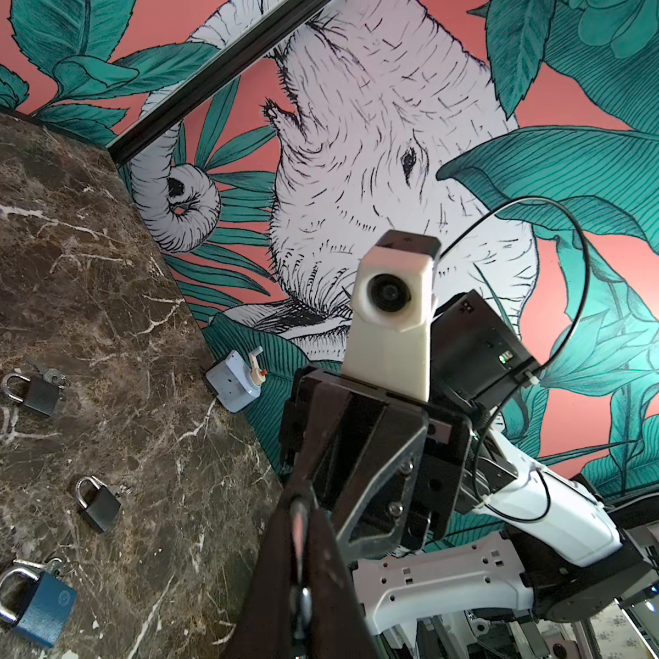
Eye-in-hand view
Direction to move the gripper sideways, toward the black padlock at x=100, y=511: left.
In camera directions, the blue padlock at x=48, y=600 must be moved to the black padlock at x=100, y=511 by 0.2 cm to the right, 3.0 cm up and 7.3 cm forward.
